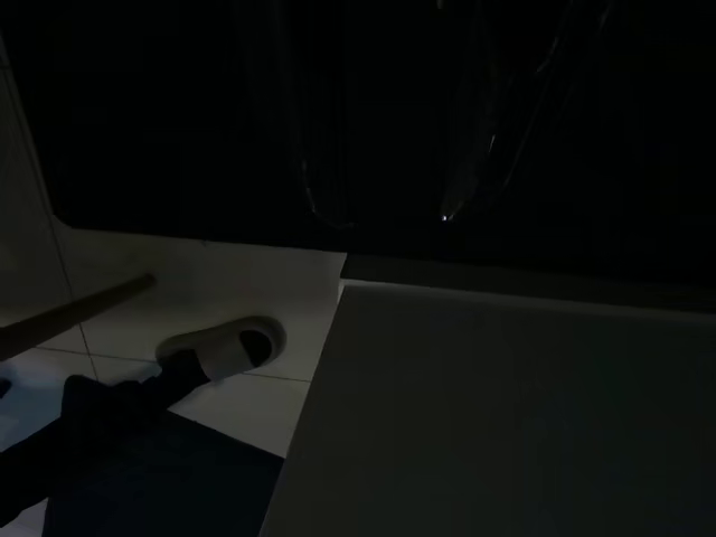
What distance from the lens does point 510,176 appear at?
0.253 ft

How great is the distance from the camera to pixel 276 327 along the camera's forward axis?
2.528ft

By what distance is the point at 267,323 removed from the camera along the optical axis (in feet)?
2.507

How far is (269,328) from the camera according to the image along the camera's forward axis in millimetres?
762
